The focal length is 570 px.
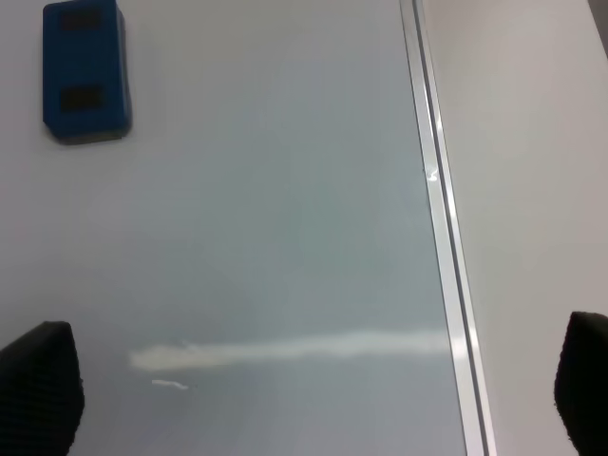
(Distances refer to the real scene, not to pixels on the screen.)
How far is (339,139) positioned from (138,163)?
0.475 feet

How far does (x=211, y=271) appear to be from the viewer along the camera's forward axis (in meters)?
0.375

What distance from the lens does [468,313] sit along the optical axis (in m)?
0.361

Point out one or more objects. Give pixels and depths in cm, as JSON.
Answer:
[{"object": "eraser", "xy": [84, 69], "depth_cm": 40.8}]

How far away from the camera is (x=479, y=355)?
0.350 m

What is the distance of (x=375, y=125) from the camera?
16.39 inches

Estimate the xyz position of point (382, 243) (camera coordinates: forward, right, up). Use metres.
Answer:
(0.380, 0.053, -0.008)

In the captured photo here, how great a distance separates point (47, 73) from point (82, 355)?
20.0 cm

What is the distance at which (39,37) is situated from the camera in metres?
0.448

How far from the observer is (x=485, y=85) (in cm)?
43.6

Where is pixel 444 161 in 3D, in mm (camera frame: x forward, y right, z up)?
(405, 100, 49)

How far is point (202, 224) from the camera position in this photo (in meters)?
0.389

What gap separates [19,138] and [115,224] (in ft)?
0.339

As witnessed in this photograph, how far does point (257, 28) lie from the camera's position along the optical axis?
448 mm

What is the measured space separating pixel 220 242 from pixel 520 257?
0.648ft
